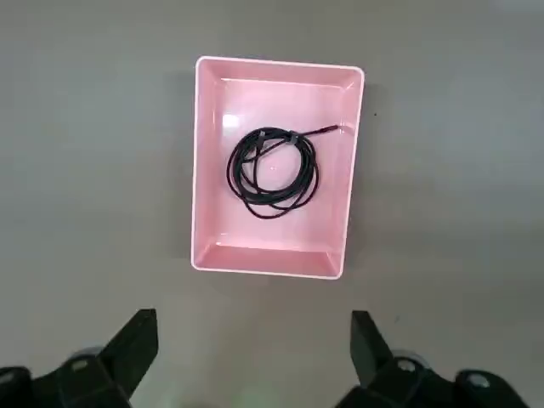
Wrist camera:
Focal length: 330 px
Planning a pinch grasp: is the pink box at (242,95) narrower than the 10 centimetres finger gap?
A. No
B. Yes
A
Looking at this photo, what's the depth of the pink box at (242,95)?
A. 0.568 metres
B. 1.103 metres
A
